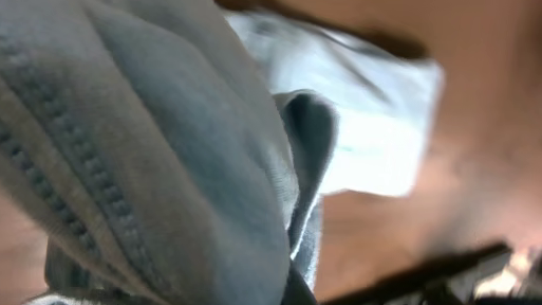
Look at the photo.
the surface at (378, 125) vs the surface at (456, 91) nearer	the surface at (378, 125)
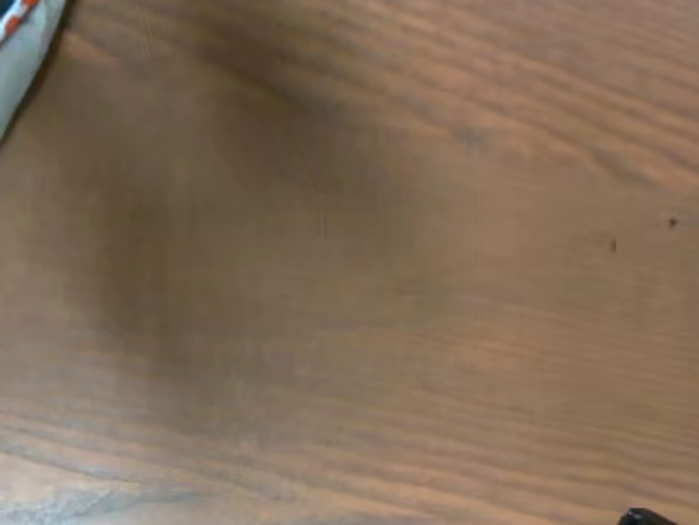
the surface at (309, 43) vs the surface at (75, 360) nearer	the surface at (75, 360)
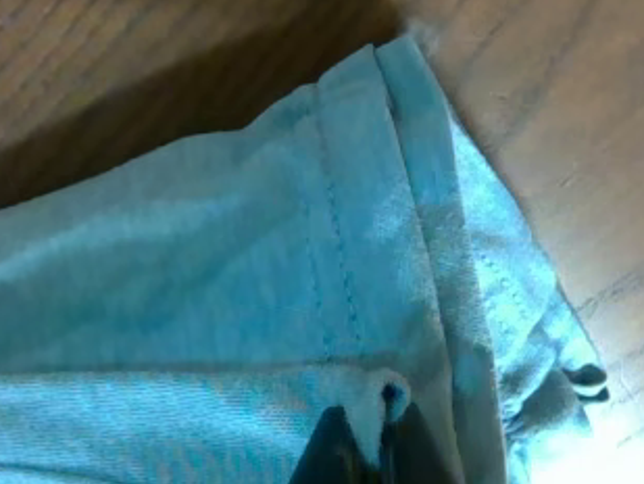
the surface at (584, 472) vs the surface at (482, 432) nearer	the surface at (482, 432)
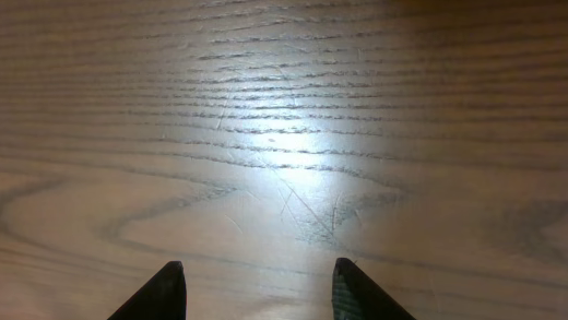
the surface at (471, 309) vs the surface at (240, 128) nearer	the surface at (240, 128)
